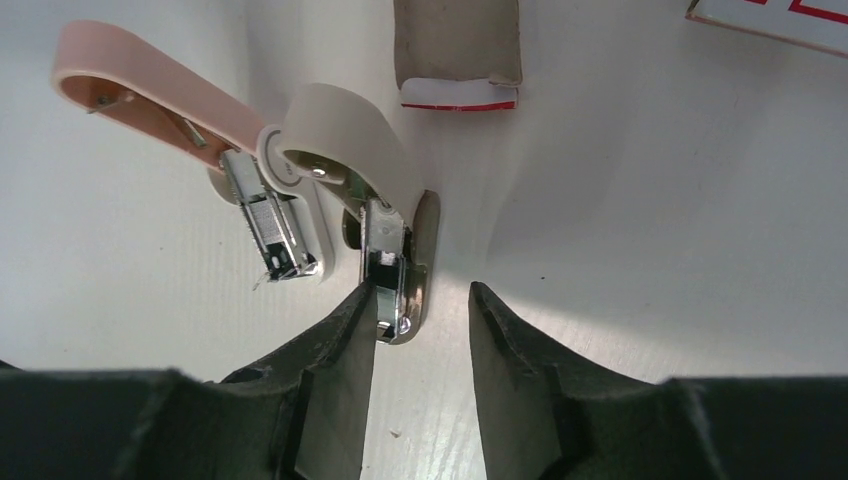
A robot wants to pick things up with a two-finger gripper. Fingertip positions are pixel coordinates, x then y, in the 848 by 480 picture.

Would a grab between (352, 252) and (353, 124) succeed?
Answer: No

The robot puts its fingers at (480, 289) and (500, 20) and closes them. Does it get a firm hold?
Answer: No

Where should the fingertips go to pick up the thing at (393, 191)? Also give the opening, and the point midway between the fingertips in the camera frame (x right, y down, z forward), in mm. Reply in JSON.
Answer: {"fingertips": [[350, 55], [354, 305]], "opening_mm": 72, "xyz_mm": [-22, -14, 123]}

